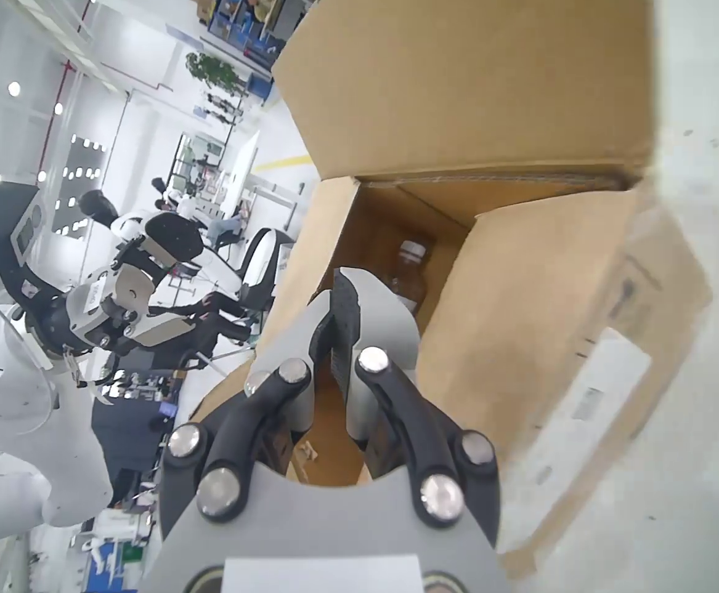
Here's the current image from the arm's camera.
From the viewpoint of this photo, pixel (480,476) is 66 mm away.
A string stretched from pixel (106,276) to pixel (58,170) would measure 7505 mm.
The estimated depth of pixel (195,466) from the camera is 60 mm.
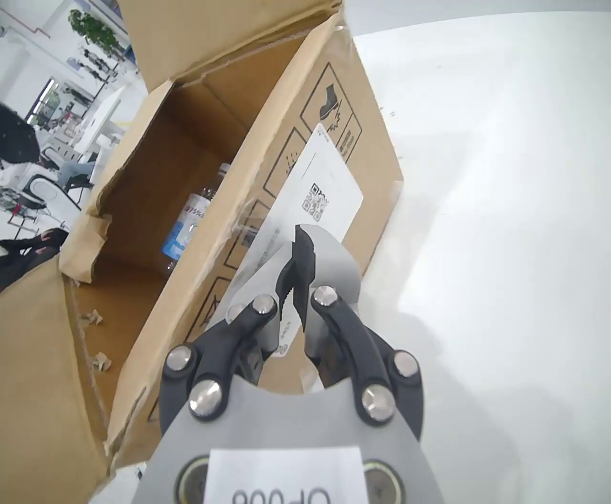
From the viewpoint of this photo, pixel (387,362) is 68 mm away.
A string stretched from pixel (276,404) to pixel (387,362) would measure 35 mm.
The estimated depth of pixel (467,92) from the camera is 216 mm.
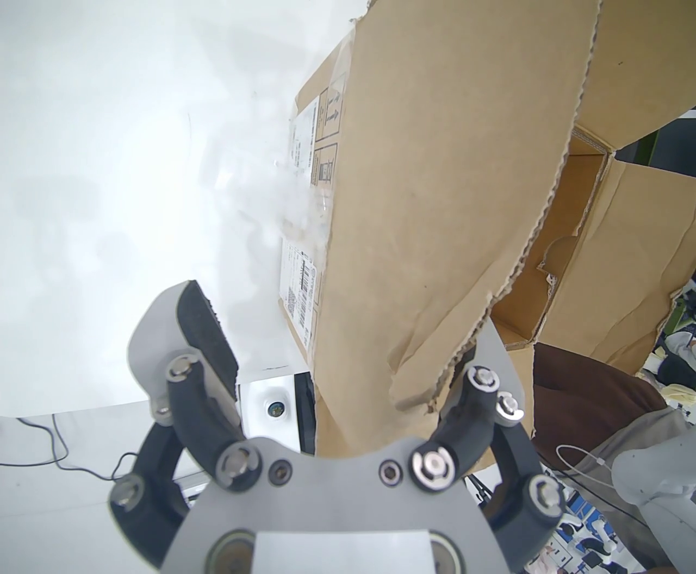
From the viewpoint of this photo, pixel (603,408) is 619 mm away.
A string stretched from pixel (603,408) to pixel (140,498) would measure 961 mm.
The estimated depth of pixel (178,78) from the camera is 233 mm.
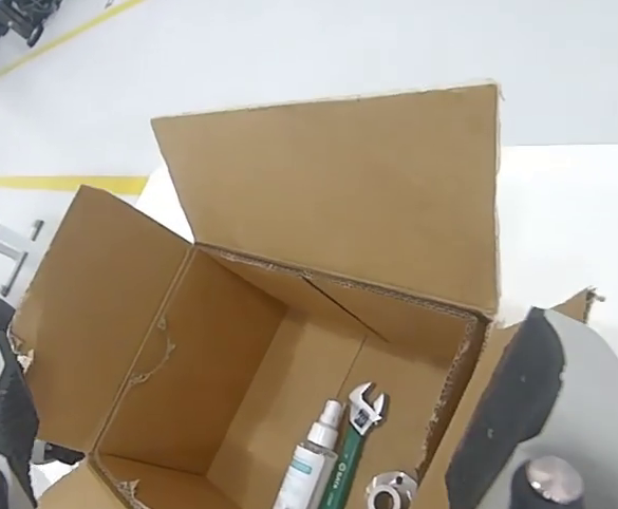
From the viewpoint of this photo, pixel (610,82) is 1260 mm away.
A string stretched from pixel (211,236) to pixel (395,81) would measure 1348 mm.
The estimated depth of pixel (607,244) from the camera is 430 mm.
